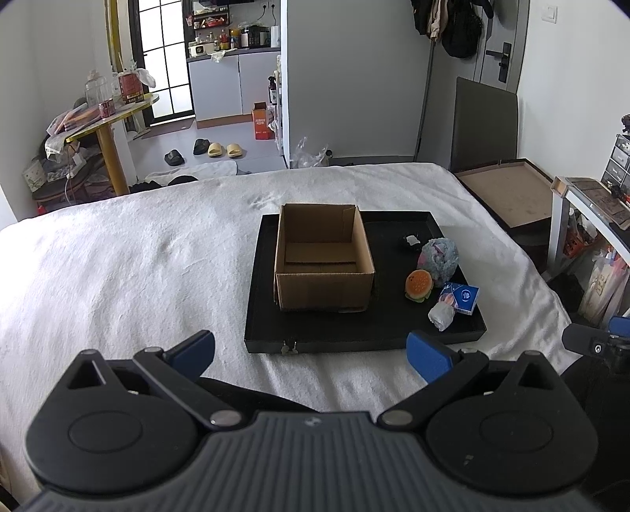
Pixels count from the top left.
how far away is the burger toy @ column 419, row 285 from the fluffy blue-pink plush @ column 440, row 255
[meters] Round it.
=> From the fluffy blue-pink plush @ column 440, row 255 to the burger toy @ column 419, row 285 it is 0.07 m.
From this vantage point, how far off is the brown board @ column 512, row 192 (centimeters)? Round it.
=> Along the camera's viewing axis, the brown board @ column 512, row 192 is 76 cm out.
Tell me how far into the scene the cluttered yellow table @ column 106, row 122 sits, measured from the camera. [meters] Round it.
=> The cluttered yellow table @ column 106, row 122 lies at roughly 0.73 m from the camera.
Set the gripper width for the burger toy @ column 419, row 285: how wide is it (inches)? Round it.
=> In reality, the burger toy @ column 419, row 285 is 2 in wide.
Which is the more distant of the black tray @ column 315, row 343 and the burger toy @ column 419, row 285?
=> Of the black tray @ column 315, row 343 and the burger toy @ column 419, row 285, the one farther from the camera is the burger toy.
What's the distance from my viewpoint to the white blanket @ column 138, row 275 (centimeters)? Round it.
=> Measured from the camera, the white blanket @ column 138, row 275 is 54 cm away.
